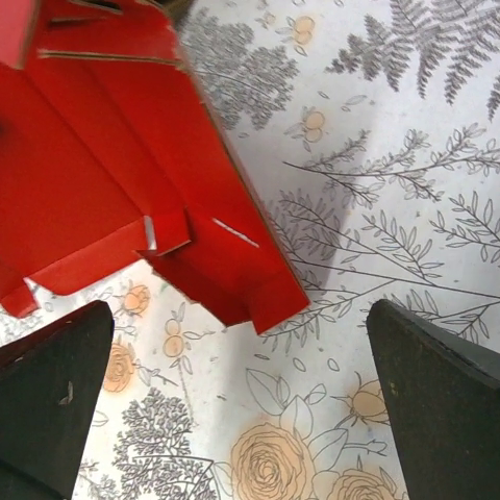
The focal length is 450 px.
Q: From the tips of the fingers, how far forward along the approach axis is the paper box at (103, 184)? No need to be exact. Say it as you would aloud.
A: nine centimetres
Q: Identify whether the paper box at (103, 184) is left or right of the gripper in the image.
A: left
